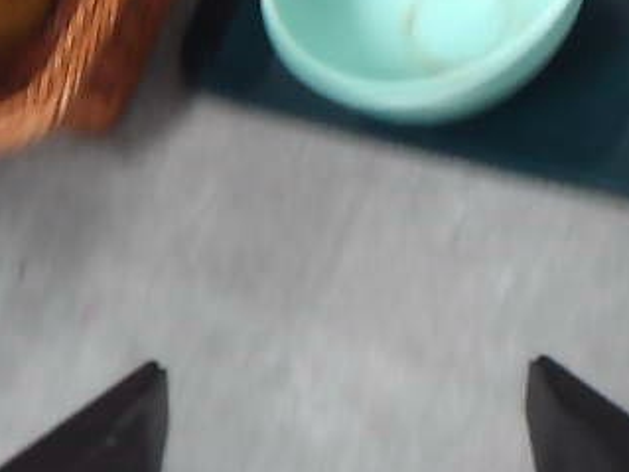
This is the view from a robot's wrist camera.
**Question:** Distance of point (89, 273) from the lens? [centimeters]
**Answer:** Roughly 38.7 cm.

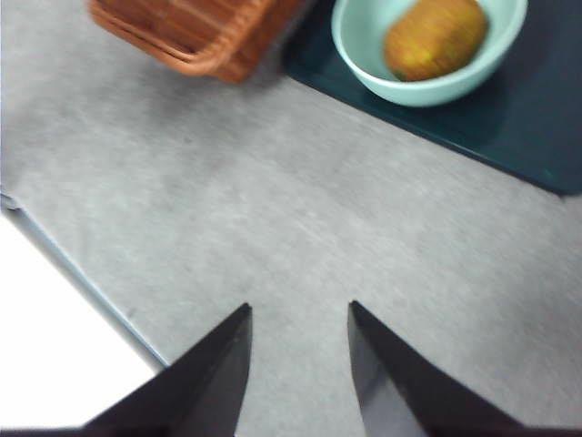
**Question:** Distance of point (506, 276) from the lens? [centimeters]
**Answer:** Roughly 26.0 cm.

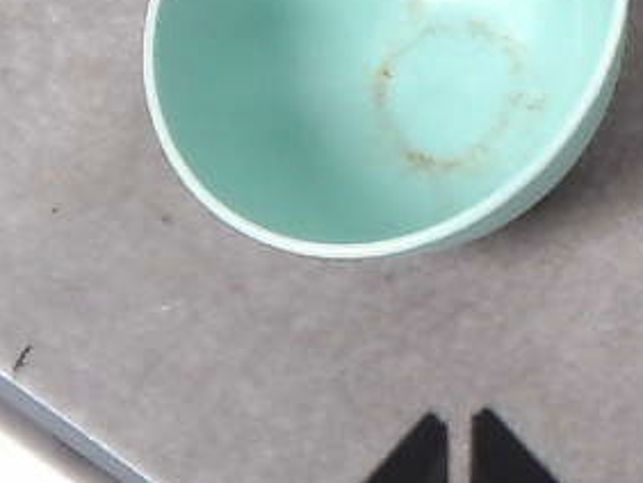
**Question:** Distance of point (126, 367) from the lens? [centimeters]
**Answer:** Roughly 30.8 cm.

